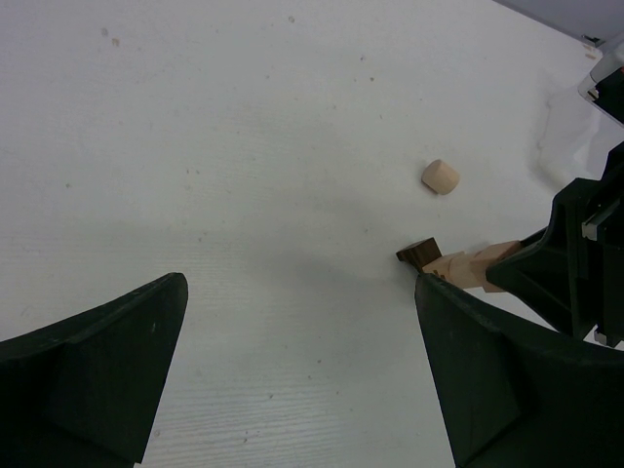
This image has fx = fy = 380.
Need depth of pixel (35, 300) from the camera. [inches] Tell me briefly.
Somewhere near 9.9 inches.
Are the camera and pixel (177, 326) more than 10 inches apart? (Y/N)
N
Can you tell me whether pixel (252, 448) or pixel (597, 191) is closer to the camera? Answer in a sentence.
The closer one is pixel (597, 191).
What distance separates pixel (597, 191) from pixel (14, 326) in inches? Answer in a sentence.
They're about 14.2 inches apart.
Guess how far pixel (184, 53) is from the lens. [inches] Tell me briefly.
Looks like 13.4 inches.
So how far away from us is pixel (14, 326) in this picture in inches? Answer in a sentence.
It's roughly 9.6 inches from the lens.
